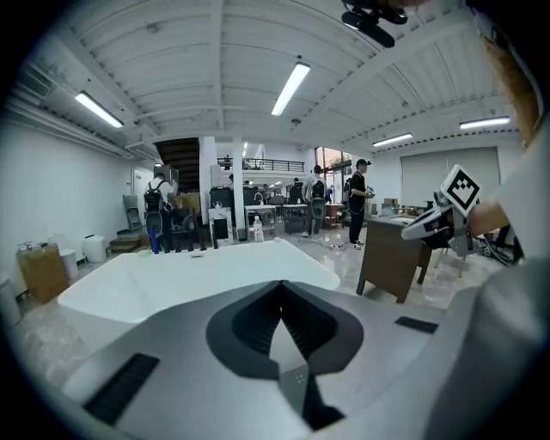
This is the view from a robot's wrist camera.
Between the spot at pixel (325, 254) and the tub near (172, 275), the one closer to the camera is the tub near (172, 275).
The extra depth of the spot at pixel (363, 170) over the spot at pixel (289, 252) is 1.06 metres.
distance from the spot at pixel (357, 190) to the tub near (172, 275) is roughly 2.69 metres
